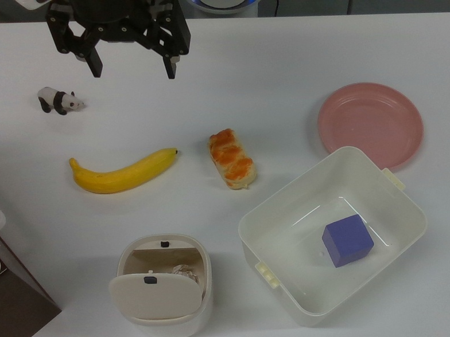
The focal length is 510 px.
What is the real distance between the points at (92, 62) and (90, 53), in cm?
1.2
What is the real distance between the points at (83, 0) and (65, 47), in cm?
11.0
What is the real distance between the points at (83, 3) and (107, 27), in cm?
6.0
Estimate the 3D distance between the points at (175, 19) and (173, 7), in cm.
1.2
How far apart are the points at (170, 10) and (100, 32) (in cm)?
8.1
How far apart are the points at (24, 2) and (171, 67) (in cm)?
20.5
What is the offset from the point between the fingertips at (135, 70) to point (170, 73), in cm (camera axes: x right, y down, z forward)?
4.7, 0.7, -1.5
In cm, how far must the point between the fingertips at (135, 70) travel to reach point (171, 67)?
5.1
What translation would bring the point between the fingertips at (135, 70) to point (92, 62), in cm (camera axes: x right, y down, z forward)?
-4.4, -0.3, -2.6
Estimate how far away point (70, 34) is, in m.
0.595
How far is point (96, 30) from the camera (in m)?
0.550
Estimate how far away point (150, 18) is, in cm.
54.7
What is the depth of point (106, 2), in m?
0.494
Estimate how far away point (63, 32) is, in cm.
56.7
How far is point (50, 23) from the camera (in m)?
0.553
